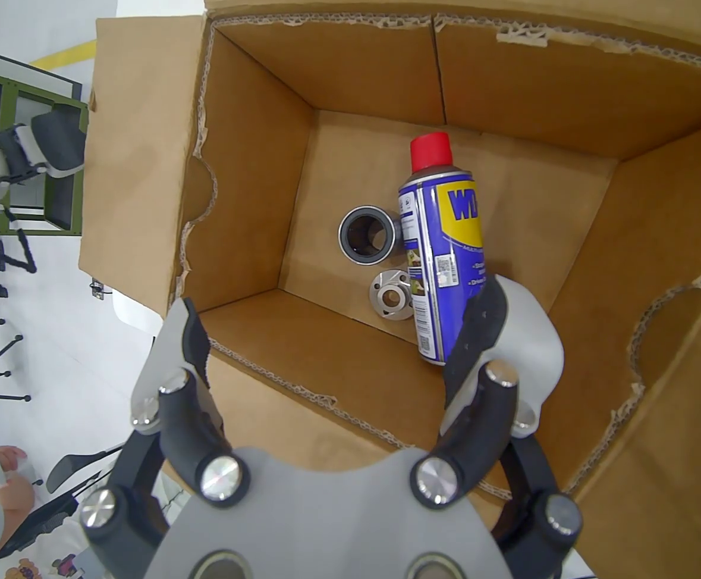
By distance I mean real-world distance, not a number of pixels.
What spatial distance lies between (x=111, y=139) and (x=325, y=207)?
0.201 metres

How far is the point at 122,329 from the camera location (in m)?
1.532

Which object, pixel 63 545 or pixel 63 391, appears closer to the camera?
pixel 63 545

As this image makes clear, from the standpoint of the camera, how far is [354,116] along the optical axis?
0.957 ft

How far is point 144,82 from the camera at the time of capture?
0.628 ft

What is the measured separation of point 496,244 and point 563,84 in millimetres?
144

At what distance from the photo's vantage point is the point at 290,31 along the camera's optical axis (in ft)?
0.516

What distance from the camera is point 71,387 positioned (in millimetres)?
1810

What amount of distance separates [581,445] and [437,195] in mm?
184

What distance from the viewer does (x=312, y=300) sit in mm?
357

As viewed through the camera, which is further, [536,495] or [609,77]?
[609,77]

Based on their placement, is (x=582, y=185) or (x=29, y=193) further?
(x=29, y=193)

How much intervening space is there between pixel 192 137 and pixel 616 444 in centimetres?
31.3

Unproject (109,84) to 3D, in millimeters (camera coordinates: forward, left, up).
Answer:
(199, 192, 162)

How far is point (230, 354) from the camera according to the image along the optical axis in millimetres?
226

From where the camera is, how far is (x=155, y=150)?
20.2cm

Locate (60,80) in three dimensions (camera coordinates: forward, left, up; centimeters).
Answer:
(125.6, 151.6, 109.4)

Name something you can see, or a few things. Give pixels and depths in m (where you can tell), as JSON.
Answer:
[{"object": "small metal flange", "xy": [392, 295], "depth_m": 0.309}, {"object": "dark grey ring-shaped fitting", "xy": [366, 235]}, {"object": "blue spray can", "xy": [443, 260], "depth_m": 0.230}]
